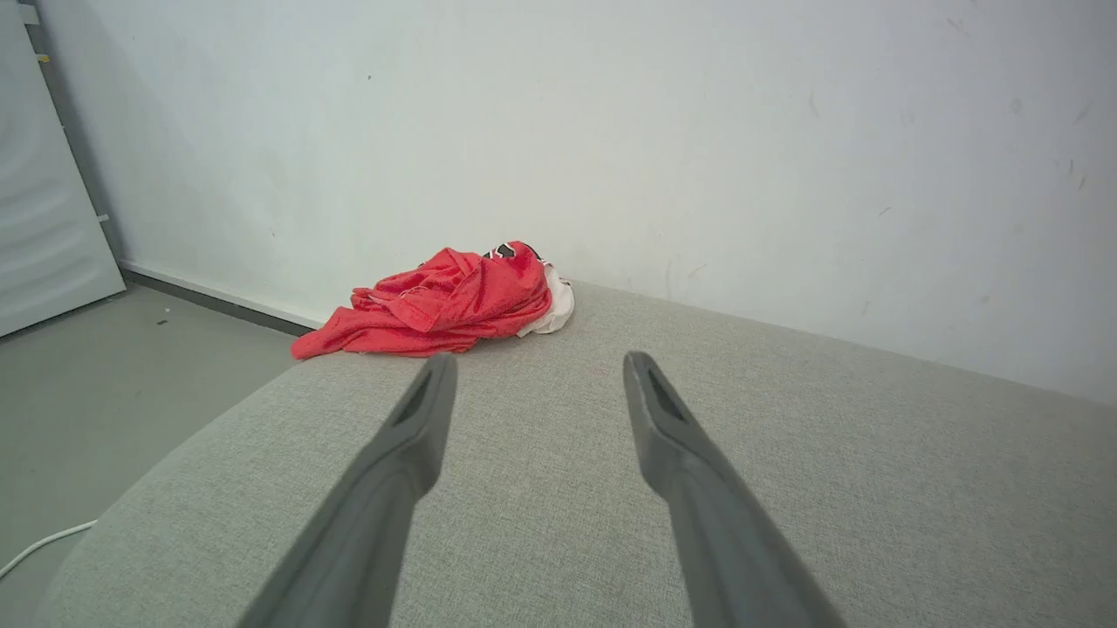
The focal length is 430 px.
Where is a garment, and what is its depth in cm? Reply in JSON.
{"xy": [471, 297], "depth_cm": 36.1}
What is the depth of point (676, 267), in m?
0.65
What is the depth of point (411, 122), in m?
0.69
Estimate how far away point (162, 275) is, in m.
1.16
